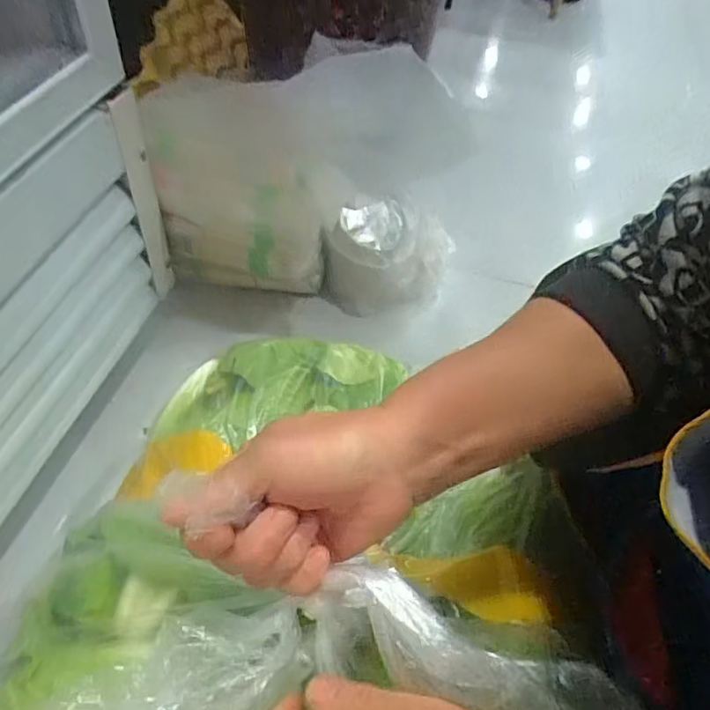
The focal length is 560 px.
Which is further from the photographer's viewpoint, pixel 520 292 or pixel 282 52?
pixel 520 292

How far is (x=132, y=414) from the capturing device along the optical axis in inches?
30.33

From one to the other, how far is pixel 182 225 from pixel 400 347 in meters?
0.397

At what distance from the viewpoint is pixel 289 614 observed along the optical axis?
0.912 feet

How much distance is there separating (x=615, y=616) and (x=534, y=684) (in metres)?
0.197

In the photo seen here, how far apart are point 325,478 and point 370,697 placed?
97mm

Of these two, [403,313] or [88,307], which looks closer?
[88,307]

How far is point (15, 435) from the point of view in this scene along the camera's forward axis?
24.85 inches

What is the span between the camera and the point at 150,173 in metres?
0.672

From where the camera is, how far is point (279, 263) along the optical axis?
82.3 cm

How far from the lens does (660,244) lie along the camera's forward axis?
292 millimetres

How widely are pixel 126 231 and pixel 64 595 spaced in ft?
1.505

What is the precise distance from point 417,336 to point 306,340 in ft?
1.367

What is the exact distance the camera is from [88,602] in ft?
1.199

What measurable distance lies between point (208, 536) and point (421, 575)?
0.647 ft

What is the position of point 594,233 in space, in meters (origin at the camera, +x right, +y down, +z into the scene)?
(1.150, -0.583, 2.682)

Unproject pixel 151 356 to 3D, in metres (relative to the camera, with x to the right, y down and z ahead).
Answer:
(-0.290, 0.002, 0.796)

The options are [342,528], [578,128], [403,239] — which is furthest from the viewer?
[578,128]

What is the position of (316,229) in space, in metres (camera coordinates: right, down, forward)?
(-0.053, -0.174, 0.773)

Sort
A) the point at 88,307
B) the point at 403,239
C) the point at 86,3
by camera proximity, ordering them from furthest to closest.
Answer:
the point at 403,239 > the point at 88,307 > the point at 86,3

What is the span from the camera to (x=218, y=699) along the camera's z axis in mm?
244

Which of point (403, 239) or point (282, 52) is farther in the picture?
point (403, 239)

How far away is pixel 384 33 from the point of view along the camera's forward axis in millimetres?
813
